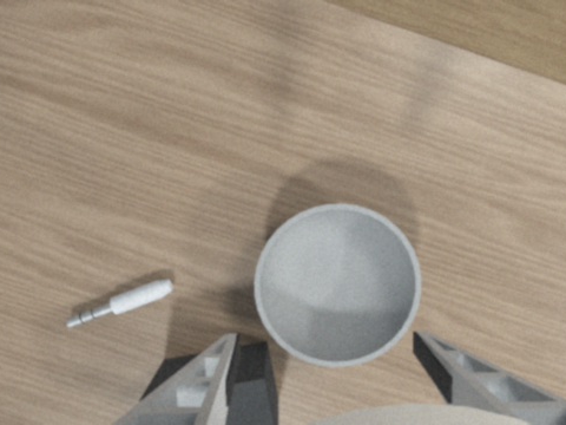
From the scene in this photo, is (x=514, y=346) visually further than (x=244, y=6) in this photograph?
Yes

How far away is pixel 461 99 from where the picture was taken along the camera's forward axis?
261mm

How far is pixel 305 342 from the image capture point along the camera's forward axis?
25.7 centimetres

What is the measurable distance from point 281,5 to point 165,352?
214mm

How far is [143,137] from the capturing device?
26.2 cm

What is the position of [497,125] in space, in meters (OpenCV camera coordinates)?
(0.123, -0.050, 0.262)

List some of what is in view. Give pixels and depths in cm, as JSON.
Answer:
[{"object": "bowl", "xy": [337, 285], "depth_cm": 26.8}, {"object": "plug", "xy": [124, 302], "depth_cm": 26.2}]

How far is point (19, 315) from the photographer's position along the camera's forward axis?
0.27 m

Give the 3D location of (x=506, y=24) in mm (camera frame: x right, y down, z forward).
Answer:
(501, -422, 1027)

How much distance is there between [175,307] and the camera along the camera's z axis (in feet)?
0.90

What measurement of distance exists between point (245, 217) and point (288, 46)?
3.95 inches

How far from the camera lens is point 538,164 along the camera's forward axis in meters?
0.27

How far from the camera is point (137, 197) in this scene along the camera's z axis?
0.27 metres

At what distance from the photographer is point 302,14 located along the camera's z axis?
25.5 cm

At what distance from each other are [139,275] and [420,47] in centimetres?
20.9

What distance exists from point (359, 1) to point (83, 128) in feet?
3.00
